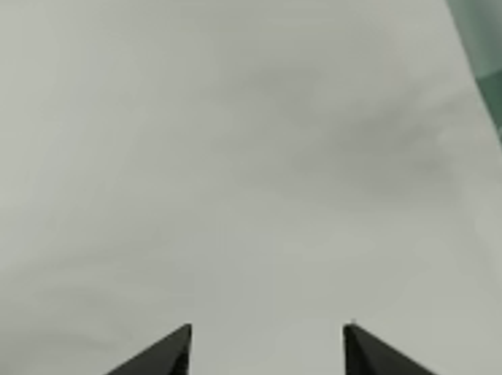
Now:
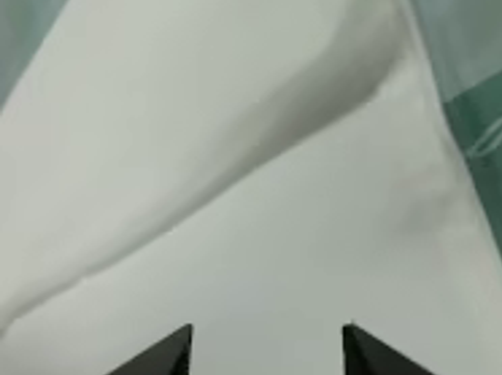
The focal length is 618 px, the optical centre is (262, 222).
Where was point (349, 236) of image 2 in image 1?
[267, 249]
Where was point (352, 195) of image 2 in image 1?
[272, 210]
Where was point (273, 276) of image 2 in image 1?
[186, 279]
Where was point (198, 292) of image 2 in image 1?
[103, 286]
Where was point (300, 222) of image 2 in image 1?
[216, 229]
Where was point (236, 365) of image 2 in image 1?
hidden
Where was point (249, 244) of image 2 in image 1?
[160, 244]
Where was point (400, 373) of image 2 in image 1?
on the gripper
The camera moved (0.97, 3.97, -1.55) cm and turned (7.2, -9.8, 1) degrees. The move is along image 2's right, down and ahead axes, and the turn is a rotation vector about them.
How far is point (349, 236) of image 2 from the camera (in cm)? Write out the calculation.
Match in image 1: (267, 249)
Lens distortion: small
With the camera's turn undone = (267, 249) rotated by (-7.2, 9.8, -1) degrees = (376, 328)
Shift in y = 328 - 236 = 92 px
Pixels from centre = 328 - 222 = 106 px
Depth = (focal length * move down - pixels from centre * move ahead) / shift = (618 * 3.97 - 106 * (-1.55)) / 92 = (2453.46 - (-164.3)) / 92 = 2617.76 / 92 = 28.5 cm
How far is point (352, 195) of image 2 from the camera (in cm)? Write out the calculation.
Match in image 1: (272, 210)
Lens distortion: small
With the camera's turn undone = (272, 210) rotated by (-7.2, 9.8, -1) degrees = (380, 287)
Shift in y = 287 - 195 = 92 px
Pixels from centre = 287 - 222 = 65 px
Depth = (focal length * move down - pixels from centre * move ahead) / shift = (618 * 3.97 - 65 * (-1.55)) / 92 = (2453.46 - (-100.75)) / 92 = 2554.21 / 92 = 27.8 cm
